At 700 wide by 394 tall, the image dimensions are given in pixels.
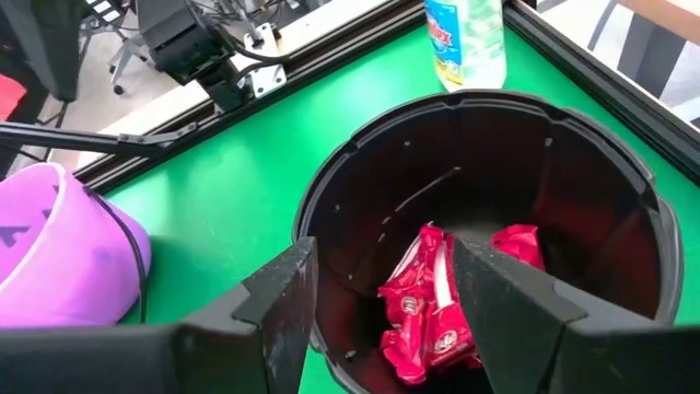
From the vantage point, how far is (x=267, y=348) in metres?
0.062

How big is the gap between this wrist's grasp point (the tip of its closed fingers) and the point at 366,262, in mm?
158

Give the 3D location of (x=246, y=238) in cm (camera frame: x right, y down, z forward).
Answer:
(-11.5, 4.8, 39.9)

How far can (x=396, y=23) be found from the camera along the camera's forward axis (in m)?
0.481

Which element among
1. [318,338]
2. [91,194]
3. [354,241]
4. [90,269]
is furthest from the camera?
[91,194]

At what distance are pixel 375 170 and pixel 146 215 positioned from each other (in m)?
0.386

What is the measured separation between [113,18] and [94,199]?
164.4 cm

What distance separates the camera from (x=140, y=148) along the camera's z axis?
0.509 m

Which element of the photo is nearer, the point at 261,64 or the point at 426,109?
the point at 426,109

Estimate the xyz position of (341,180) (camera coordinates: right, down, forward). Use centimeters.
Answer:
(-0.5, -1.0, 23.1)

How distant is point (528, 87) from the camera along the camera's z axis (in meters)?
0.359

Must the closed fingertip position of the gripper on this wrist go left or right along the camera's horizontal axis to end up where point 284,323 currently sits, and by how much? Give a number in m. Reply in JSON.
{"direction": "left", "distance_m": 0.024}

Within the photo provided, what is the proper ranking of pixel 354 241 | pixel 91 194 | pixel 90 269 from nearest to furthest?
pixel 354 241 → pixel 90 269 → pixel 91 194

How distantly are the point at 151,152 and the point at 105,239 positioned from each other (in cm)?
20.0

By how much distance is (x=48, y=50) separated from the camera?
169 millimetres

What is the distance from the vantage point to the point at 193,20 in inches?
15.34

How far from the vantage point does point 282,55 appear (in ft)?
1.686

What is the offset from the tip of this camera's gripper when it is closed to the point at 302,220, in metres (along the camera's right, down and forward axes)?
(-0.038, -0.003, 0.101)

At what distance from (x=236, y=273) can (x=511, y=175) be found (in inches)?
11.23

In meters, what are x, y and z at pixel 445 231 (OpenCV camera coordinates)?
(0.082, 0.031, 0.301)

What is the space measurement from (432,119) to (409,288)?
0.376ft

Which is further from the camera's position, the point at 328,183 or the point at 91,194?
the point at 91,194

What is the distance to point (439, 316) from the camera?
0.235 metres

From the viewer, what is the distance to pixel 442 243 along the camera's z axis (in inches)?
10.75

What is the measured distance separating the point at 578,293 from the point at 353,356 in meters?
0.138

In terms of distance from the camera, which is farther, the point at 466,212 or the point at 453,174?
the point at 466,212

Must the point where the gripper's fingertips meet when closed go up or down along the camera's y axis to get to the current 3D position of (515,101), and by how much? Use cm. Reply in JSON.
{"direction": "up", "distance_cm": 7.2}
